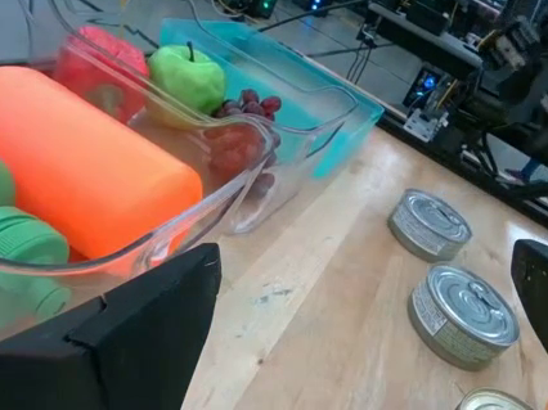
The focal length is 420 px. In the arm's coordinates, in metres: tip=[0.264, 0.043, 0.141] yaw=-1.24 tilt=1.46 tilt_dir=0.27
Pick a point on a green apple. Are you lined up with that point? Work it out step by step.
Green apple: pixel (185, 73)
Going straight down, the gripper lands: below the picture
Gap right in the picture ≈ -0.116 m
Gap up in the picture ≈ 0.293 m
Picture right, in the arm's axes = (cos(yaw), sin(yaw)) = (cos(-1.24), sin(-1.24)) = (0.325, -0.946)
Picture up, in the arm's axes = (-sin(yaw), cos(yaw)) = (0.946, 0.325)
Move = gap right · picture right + gap up · picture up = -0.116 · (0.325, -0.946) + 0.293 · (0.946, 0.325) = (0.239, 0.205) m
Target = tip + move = (0.264, 0.043) + (0.239, 0.205) = (0.503, 0.248) m
Length of the move = √(0.239² + 0.205²) = 0.315 m
Lined up (within 0.02 m)? 0.315 ≥ 0.02, so no
